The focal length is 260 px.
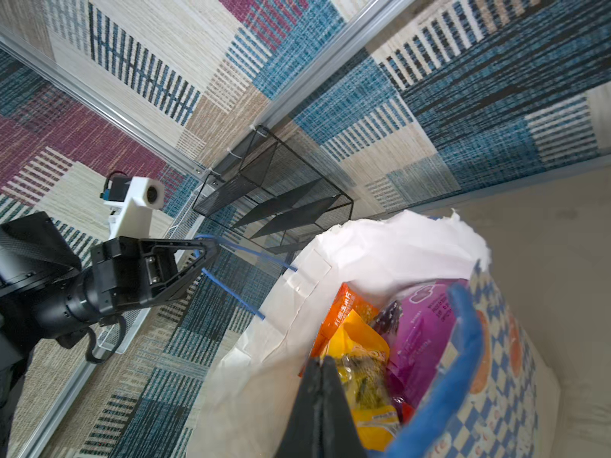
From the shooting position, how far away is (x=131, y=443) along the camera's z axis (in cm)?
67.9

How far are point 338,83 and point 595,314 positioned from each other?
1.611ft

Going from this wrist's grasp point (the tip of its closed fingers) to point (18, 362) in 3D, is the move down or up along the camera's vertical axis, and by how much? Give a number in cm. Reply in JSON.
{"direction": "down", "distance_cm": 7.3}

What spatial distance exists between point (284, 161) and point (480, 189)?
18.23 inches

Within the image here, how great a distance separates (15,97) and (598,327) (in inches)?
46.27

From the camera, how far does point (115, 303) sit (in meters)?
0.254

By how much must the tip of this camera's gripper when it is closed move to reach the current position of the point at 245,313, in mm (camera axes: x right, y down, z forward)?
(-207, 223, 807)

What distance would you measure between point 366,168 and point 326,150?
4.12 inches

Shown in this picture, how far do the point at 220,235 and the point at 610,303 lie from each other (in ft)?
2.913

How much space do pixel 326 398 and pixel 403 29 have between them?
1.479ft

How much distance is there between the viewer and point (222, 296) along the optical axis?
2.840 feet

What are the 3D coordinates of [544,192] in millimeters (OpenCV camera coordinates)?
(409, -59, 418)

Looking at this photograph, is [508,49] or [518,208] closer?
[508,49]

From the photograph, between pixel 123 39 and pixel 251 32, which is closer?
pixel 251 32

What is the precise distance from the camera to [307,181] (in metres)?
0.712

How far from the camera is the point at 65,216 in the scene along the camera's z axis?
26.29 inches

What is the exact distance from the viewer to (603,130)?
36.9 centimetres

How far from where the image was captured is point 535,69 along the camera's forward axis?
34.5cm

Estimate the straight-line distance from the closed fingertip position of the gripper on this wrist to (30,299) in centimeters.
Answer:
34.2

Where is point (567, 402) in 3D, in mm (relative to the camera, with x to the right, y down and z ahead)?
(310, 191, 288)

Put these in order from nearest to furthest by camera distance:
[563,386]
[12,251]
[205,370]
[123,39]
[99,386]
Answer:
1. [12,251]
2. [563,386]
3. [123,39]
4. [99,386]
5. [205,370]

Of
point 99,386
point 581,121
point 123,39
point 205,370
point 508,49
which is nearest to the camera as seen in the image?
point 508,49

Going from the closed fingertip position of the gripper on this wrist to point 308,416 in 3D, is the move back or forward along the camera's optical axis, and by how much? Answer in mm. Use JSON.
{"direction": "back", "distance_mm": 28}

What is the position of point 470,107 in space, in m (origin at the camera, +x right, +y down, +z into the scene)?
(0.278, -0.192, 0.417)

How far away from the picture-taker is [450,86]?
404mm

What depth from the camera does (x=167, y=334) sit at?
2.485ft
